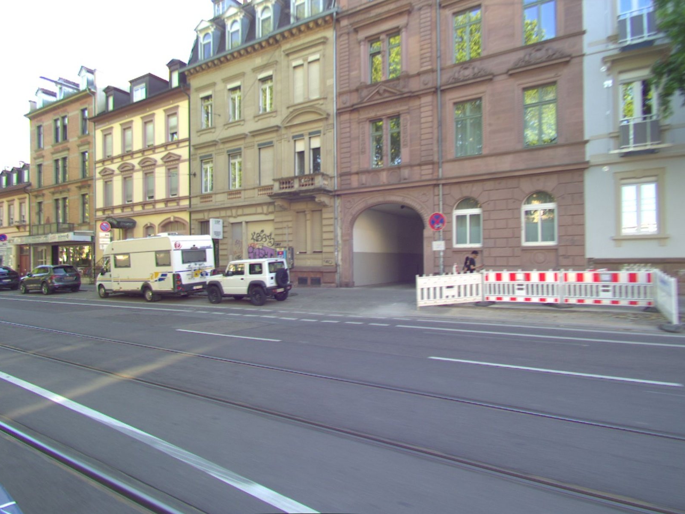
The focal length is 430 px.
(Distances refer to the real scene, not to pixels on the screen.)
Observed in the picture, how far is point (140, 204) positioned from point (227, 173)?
8.45 meters

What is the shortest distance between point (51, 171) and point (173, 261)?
85.7 ft

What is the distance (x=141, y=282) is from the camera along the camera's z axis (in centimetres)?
1819

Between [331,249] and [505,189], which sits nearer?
[505,189]

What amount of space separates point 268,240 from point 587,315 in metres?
15.4

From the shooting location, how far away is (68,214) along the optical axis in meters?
33.2

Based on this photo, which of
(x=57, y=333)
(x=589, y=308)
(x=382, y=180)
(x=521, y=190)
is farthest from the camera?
(x=382, y=180)

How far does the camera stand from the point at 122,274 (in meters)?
19.0

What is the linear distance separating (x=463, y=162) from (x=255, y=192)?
36.2ft

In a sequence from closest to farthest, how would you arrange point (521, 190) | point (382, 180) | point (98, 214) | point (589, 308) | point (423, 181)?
point (589, 308), point (521, 190), point (423, 181), point (382, 180), point (98, 214)

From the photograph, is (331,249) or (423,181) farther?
(331,249)

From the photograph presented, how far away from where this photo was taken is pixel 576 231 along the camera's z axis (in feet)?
51.9

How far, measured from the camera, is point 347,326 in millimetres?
10565

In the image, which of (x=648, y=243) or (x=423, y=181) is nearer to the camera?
(x=648, y=243)

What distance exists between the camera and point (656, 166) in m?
14.8

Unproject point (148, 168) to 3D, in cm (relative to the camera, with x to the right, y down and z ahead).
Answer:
(-1308, -577, 2794)

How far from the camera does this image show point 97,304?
59.5 feet

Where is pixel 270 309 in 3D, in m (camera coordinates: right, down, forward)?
(-2.62, 1.85, 15.30)

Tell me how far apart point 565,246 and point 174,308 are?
1467cm

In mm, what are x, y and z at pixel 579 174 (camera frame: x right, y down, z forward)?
(8348, -2830, 15783)

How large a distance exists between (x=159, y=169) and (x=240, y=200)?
25.4 feet

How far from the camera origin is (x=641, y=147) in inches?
564

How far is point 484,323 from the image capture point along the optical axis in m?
11.5
